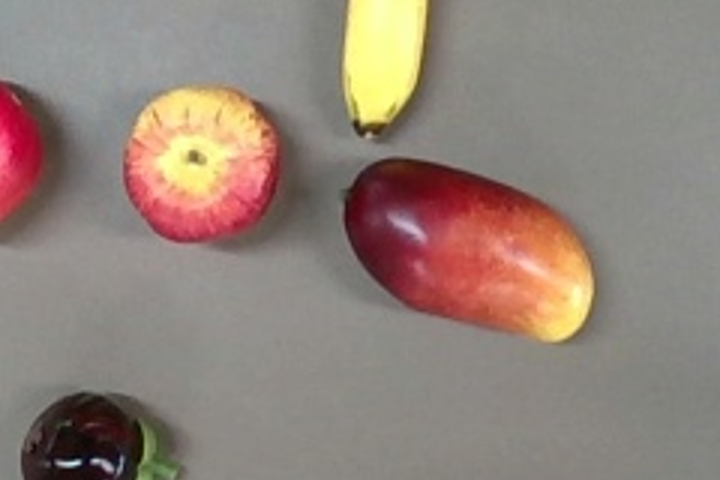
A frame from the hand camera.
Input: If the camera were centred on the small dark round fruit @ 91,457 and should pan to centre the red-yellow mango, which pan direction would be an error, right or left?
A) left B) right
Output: A) left
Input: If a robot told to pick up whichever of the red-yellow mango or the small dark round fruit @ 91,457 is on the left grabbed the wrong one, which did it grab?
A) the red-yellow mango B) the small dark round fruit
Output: A) the red-yellow mango
